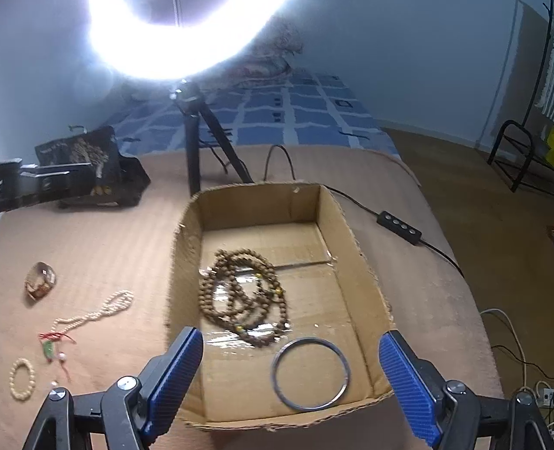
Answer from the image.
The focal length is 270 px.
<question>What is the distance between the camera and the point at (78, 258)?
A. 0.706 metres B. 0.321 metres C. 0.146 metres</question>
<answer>B</answer>
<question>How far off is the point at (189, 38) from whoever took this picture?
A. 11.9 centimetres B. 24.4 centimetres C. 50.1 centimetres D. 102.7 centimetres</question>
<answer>B</answer>
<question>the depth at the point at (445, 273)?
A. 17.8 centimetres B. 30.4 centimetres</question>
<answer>B</answer>
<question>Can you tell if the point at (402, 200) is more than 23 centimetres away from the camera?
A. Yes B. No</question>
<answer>A</answer>
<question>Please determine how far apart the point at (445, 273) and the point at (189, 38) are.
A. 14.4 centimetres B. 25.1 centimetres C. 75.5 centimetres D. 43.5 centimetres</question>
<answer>D</answer>
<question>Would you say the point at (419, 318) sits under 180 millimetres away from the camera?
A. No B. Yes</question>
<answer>A</answer>
